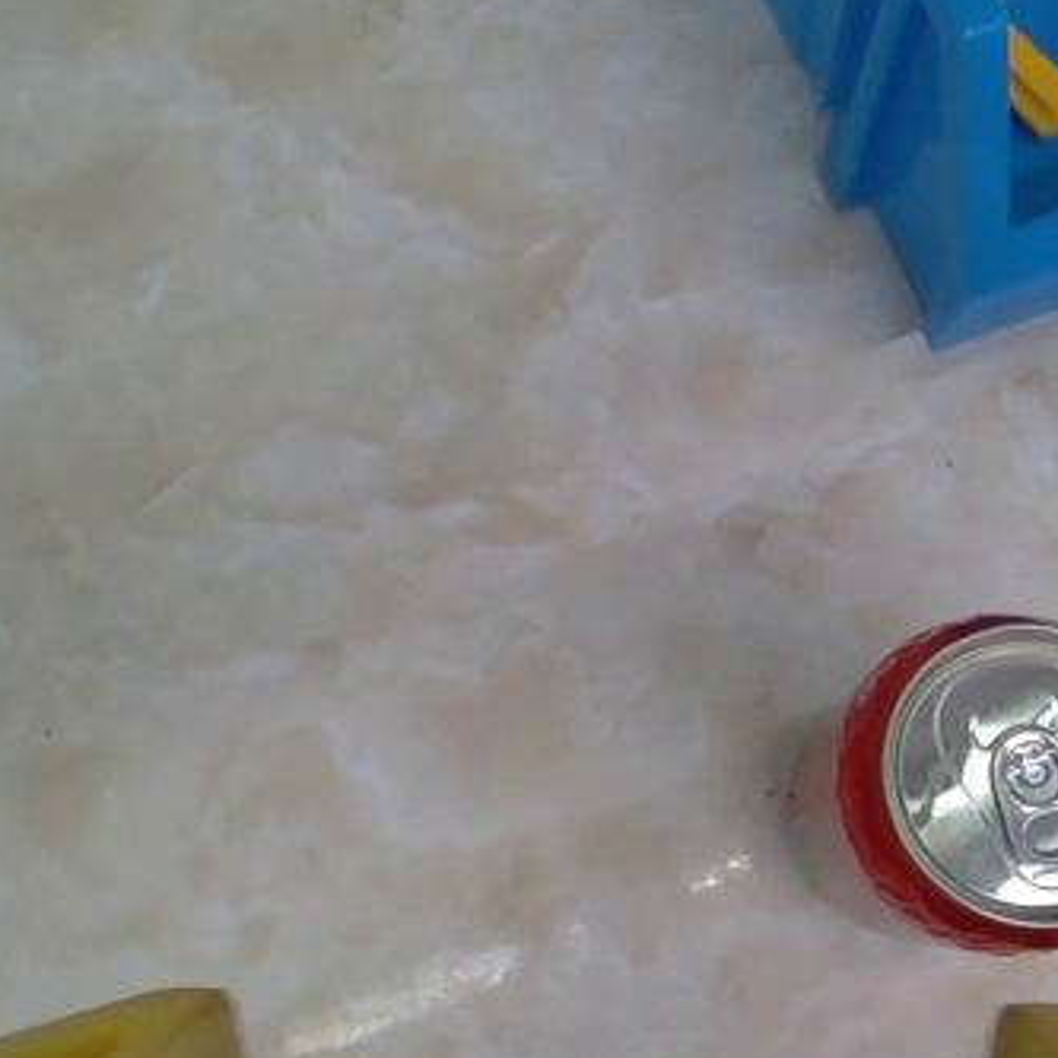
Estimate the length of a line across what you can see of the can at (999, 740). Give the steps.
Real span ≈ 6.1 cm
Endpoints: (955, 941), (1027, 619)
Span in pixels = √((1027 − 955)² + (941 − 619)²) = 330 px
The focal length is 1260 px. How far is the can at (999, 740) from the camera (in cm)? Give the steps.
Depth = focal length × real span / span in pixels = 1260 × 6.1 / 330 = 23.3 cm
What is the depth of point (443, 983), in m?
0.328
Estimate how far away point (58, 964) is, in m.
0.332
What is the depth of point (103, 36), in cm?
39.6
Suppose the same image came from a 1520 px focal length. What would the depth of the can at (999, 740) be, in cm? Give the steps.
Depth = focal length × real span / span in pixels = 1520 × 6.1 / 330 = 28.1 cm
